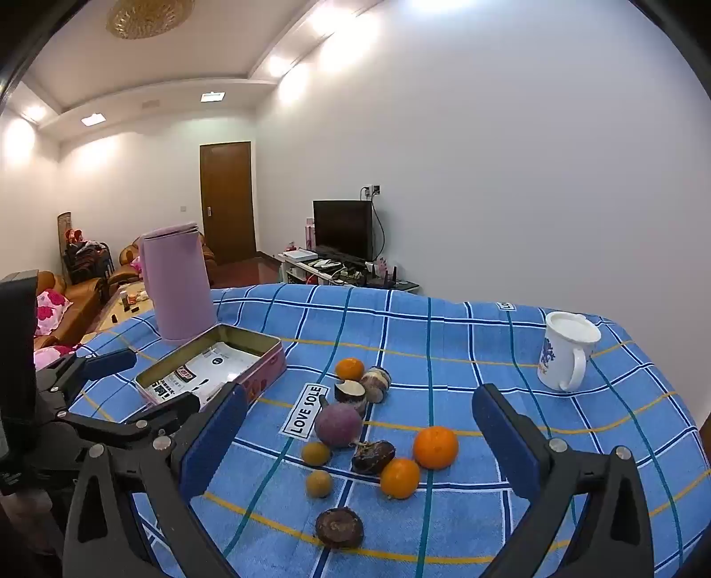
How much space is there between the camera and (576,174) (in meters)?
0.816

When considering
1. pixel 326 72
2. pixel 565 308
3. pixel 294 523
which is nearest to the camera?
pixel 294 523

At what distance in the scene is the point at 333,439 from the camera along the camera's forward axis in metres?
0.249

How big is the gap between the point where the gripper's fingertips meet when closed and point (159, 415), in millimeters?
118

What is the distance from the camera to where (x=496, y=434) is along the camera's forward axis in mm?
84

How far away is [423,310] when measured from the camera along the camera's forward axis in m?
0.486

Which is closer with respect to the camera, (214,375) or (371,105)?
(214,375)

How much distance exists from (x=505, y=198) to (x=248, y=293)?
49.25 inches

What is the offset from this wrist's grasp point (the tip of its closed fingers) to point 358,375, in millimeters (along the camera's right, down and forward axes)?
(-2, 59, 243)

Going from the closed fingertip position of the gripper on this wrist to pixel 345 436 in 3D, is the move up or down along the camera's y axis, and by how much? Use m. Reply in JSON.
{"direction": "down", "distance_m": 0.092}

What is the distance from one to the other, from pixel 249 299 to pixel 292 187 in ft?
9.097

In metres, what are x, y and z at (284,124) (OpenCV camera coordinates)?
(-0.937, -2.291, 2.784)

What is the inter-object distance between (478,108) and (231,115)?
13.529 feet

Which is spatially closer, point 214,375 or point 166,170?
point 214,375

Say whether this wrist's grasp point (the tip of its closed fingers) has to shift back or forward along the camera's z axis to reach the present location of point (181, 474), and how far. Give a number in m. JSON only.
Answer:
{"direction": "back", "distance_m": 0.075}

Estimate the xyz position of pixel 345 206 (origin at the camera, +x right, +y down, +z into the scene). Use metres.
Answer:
(-0.108, -0.767, 1.986)

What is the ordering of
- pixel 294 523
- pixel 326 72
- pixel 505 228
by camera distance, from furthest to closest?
pixel 326 72 > pixel 505 228 > pixel 294 523

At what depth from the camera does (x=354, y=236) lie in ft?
6.583

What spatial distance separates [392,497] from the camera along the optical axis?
20.2 centimetres

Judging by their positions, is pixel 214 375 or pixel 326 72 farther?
pixel 326 72

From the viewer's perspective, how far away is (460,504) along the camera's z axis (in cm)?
19.1

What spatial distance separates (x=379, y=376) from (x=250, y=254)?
4540 mm

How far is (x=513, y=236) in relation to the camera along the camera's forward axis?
3.881 feet

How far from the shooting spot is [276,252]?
146.40 inches

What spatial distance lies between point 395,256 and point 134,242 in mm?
3830

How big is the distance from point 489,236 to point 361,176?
3.786ft

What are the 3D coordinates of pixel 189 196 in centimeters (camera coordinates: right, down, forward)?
(-265.1, -172.1, 342.7)
